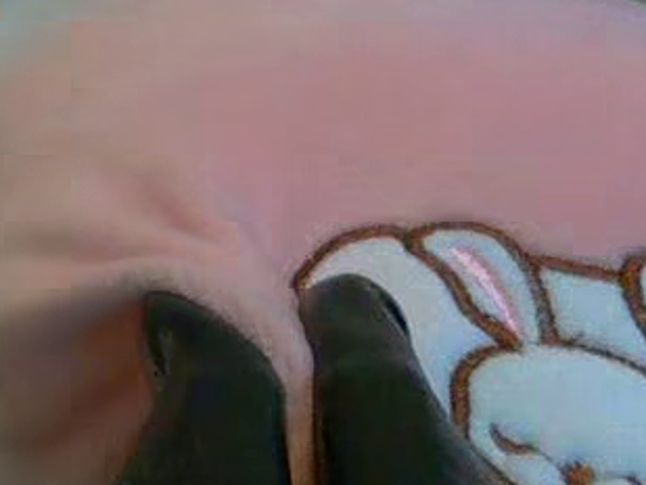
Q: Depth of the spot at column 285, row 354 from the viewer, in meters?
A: 0.082 m
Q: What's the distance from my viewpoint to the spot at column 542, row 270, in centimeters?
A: 13.1 cm
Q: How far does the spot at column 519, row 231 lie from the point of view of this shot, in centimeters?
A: 13.6 cm
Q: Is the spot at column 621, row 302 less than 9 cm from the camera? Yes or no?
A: no
